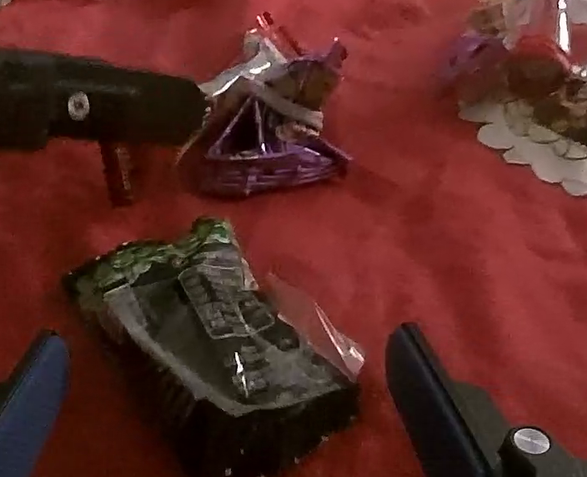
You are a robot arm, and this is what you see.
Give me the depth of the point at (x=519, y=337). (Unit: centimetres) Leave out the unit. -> 13.7
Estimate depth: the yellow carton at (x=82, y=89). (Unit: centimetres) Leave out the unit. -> Yellow carton not visible.
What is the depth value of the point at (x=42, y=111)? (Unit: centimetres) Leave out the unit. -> 9.3
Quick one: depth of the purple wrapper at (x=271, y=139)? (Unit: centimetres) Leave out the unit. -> 17.5
